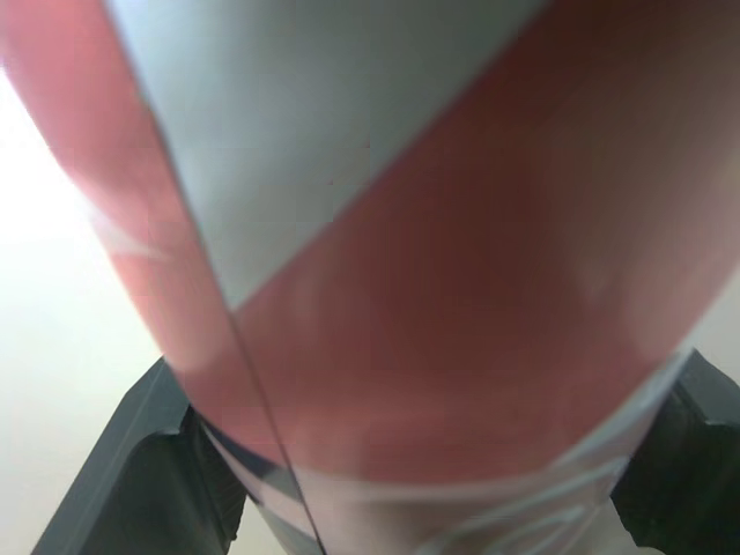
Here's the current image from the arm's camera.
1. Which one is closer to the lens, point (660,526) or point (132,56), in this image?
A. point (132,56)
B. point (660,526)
A
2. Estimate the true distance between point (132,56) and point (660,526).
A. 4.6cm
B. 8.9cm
B
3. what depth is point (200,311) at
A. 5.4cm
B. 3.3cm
A
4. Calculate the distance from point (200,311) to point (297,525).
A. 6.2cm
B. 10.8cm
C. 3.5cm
C
